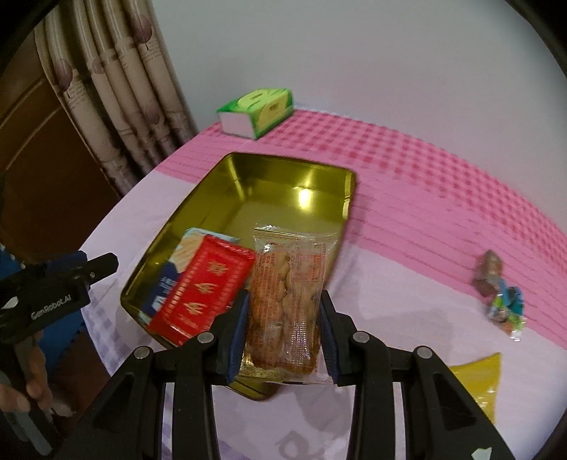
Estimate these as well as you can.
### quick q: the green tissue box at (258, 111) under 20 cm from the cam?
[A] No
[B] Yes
A

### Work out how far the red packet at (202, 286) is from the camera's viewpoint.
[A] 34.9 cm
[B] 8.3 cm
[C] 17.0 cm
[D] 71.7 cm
C

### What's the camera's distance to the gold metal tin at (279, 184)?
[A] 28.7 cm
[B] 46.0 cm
A

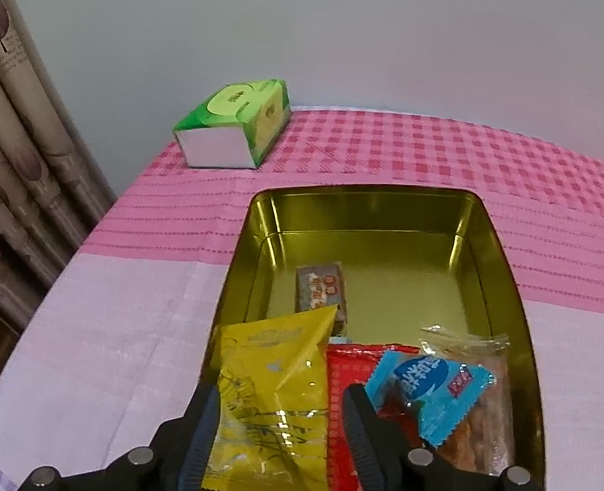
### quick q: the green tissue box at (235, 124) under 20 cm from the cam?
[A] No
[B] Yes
A

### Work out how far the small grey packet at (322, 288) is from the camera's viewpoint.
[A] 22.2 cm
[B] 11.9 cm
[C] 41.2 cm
A

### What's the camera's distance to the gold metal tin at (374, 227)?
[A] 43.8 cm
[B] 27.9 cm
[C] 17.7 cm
B

